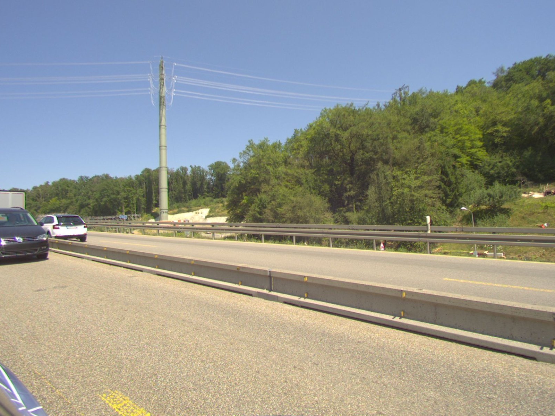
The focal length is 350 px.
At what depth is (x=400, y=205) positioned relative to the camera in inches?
1830

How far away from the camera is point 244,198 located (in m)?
79.4

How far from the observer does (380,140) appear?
59.2 metres

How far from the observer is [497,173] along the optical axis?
190 feet

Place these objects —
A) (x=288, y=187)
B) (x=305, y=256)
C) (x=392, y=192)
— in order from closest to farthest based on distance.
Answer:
(x=305, y=256) < (x=392, y=192) < (x=288, y=187)

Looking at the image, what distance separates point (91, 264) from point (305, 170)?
2470 inches

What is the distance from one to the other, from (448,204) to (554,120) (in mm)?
21785

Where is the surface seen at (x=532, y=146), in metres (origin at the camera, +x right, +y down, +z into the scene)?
(45.26, -10.66, 60.77)

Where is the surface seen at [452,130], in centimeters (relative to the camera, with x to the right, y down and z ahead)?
(3019, -1299, 5936)

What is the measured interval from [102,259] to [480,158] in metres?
65.2

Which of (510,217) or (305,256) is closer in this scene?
(305,256)

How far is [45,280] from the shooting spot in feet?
25.8

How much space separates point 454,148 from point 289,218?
31.5m

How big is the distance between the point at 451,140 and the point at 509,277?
188 feet

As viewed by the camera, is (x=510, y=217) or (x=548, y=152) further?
(x=548, y=152)

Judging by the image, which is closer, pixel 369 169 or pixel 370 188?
pixel 370 188

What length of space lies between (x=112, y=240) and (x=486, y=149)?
218 ft

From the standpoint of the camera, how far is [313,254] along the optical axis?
1193cm

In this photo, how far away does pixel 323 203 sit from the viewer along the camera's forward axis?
55996mm

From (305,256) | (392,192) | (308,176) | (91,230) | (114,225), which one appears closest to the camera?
(305,256)

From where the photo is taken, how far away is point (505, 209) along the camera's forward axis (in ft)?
163

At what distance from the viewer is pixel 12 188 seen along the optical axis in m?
36.7

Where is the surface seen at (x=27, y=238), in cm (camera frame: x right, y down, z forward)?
(-820, 98, 1146)
